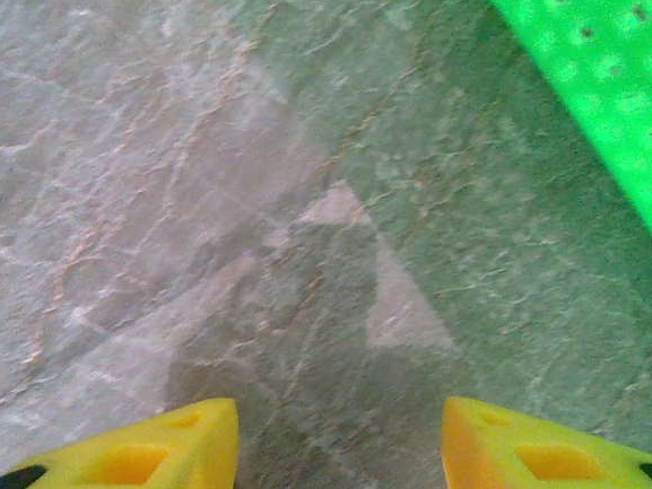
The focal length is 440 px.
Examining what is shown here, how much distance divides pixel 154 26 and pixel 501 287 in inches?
4.02

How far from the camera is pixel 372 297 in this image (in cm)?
10.2

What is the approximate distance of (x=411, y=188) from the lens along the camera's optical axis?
0.10m

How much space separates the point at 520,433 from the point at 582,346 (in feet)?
0.14

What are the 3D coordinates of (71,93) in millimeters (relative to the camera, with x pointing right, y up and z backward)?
(-59, 35, -103)

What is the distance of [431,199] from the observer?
0.10 m

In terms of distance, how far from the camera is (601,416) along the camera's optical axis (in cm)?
10.2

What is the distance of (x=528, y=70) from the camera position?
10.6 cm

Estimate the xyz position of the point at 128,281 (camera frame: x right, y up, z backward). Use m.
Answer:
(-0.045, -0.009, -0.101)

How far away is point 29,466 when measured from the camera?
0.210 feet

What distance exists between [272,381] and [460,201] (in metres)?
0.06

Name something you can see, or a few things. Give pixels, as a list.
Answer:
- green mesh basket (616,86)

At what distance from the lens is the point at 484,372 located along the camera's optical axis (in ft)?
0.34

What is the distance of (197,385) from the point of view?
100 millimetres

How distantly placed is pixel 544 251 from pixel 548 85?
0.04 m
